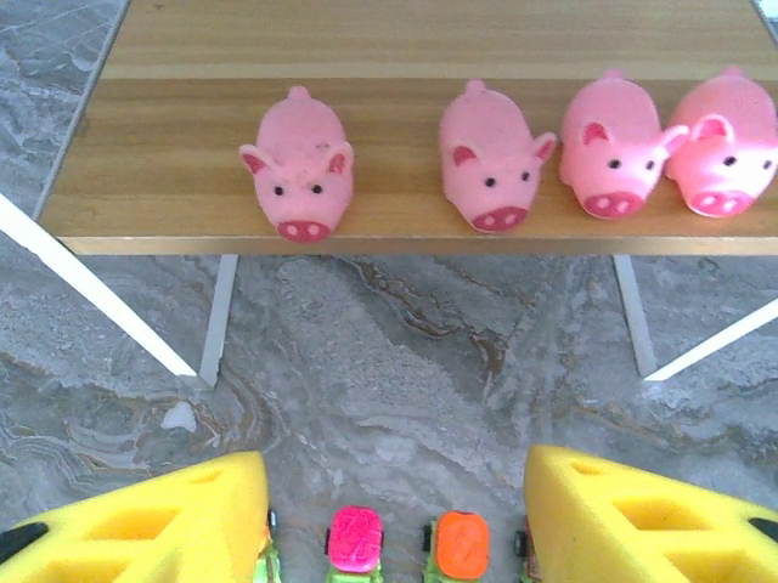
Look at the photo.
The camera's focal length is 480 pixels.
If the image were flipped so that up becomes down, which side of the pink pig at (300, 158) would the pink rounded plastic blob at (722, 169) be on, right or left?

Right

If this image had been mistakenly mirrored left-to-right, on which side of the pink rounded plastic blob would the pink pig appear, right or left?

Right

